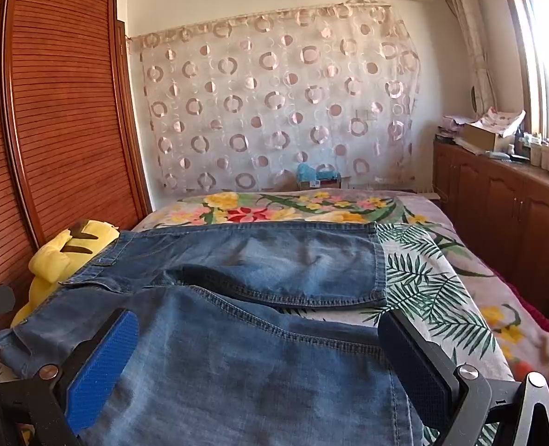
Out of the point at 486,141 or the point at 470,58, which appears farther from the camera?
the point at 470,58

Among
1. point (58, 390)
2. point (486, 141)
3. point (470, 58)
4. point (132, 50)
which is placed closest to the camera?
point (58, 390)

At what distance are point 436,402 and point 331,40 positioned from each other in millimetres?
2248

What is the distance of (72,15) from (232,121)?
1432 mm

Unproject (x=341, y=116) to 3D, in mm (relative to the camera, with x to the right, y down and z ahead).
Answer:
(496, -782, 2000)

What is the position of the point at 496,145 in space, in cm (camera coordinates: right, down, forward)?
(119.5, -42.1, 118.1)

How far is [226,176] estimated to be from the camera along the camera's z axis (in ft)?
7.583

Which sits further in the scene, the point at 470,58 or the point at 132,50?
the point at 132,50

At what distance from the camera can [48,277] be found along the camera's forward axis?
576 millimetres

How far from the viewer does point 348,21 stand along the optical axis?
1713 mm

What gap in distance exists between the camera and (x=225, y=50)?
1.921 metres

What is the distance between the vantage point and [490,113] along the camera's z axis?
46.36 inches

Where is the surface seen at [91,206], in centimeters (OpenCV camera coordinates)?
(-87.3, -8.7, 119.5)

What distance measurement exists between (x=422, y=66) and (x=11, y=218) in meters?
2.542

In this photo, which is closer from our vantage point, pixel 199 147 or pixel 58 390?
pixel 58 390

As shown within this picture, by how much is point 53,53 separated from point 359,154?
2.028m

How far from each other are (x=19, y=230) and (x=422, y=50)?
258.9 centimetres

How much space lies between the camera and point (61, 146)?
0.989 meters

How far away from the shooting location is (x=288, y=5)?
1.729m

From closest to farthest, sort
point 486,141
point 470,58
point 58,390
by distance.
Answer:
point 58,390 → point 486,141 → point 470,58

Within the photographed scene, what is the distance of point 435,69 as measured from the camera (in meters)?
1.722

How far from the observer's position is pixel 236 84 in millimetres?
2020

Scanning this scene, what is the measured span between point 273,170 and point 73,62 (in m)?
1.604
